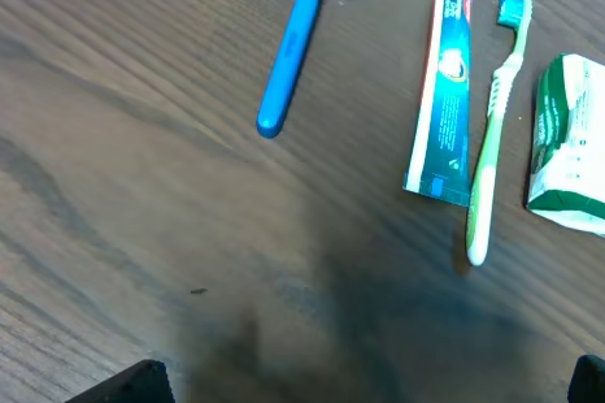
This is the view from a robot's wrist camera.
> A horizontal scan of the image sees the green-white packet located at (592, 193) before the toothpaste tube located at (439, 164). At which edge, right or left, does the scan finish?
left
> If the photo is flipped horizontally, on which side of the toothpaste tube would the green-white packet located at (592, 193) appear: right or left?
left
